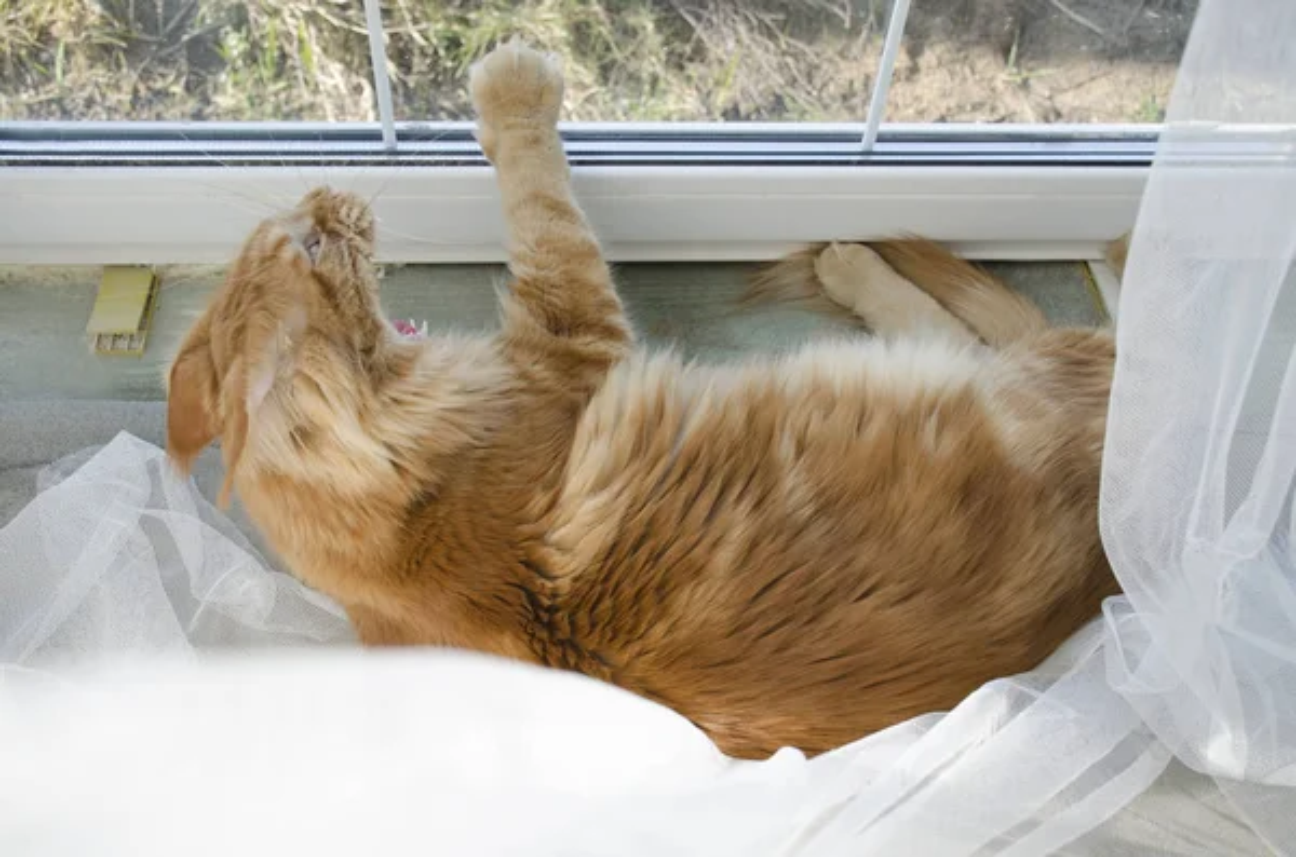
Please tell me the depth of the orange tabby cat at pixel (x=662, y=465) as seen from the camera. (Unit: m) Return JSON. -> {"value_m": 0.912}
